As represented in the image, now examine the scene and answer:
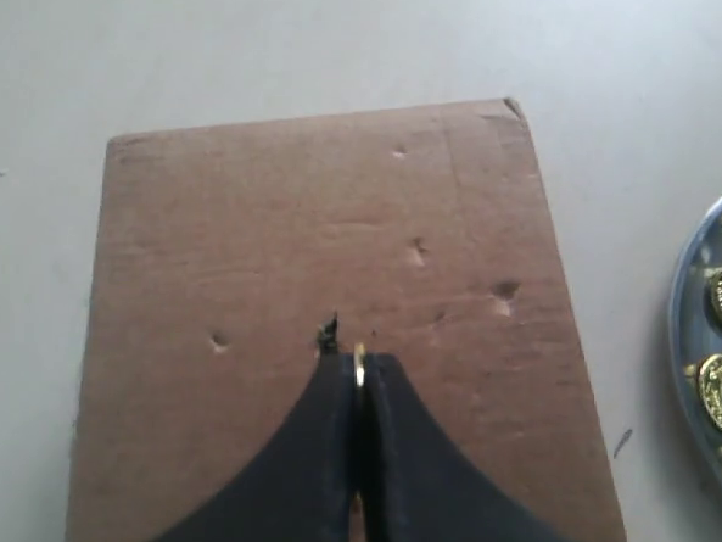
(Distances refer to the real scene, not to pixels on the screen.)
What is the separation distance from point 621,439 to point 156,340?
7.41 inches

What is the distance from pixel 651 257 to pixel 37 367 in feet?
0.932

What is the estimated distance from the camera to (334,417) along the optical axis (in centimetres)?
9.2

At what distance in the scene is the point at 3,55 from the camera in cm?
34.8

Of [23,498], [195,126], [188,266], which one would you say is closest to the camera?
[188,266]

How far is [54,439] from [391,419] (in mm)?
228

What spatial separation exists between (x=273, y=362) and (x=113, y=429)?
0.146ft

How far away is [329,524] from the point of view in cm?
6.5

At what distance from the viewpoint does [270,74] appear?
327mm

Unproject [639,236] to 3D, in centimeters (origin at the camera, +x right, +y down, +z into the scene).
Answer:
(12.8, -1.6, 27.9)

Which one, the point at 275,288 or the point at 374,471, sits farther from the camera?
the point at 275,288

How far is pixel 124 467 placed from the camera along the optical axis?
0.158 m

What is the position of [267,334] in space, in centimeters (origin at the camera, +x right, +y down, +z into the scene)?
(-2.6, 1.7, 16.6)

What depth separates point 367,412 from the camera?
100 millimetres

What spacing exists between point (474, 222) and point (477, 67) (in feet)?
0.577

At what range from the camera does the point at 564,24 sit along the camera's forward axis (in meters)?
0.323

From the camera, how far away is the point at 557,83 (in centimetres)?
31.0

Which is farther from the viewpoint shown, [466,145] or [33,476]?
[33,476]

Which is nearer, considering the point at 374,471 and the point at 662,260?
the point at 374,471

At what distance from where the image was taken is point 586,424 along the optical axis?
0.498 ft

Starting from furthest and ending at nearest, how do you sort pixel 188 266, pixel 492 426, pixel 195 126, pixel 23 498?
pixel 195 126 > pixel 23 498 > pixel 188 266 > pixel 492 426

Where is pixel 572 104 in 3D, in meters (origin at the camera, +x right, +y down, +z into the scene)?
(0.109, -0.086, 0.305)

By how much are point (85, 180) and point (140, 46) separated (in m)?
0.089
